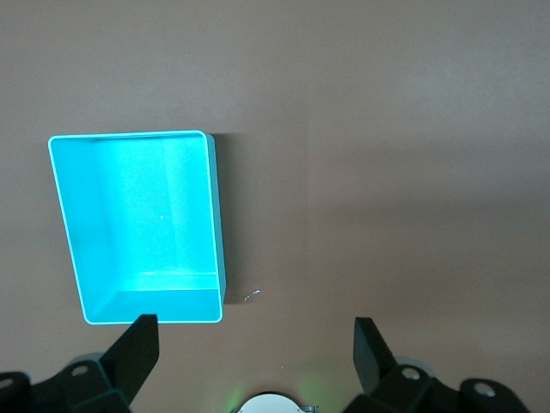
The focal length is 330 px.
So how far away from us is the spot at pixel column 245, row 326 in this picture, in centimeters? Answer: 68.8 cm
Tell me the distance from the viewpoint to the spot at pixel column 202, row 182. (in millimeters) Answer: 611 mm
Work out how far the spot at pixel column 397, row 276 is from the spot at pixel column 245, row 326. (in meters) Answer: 0.324 m
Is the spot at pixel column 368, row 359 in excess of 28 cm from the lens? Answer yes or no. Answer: no
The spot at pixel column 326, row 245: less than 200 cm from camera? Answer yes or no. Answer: yes
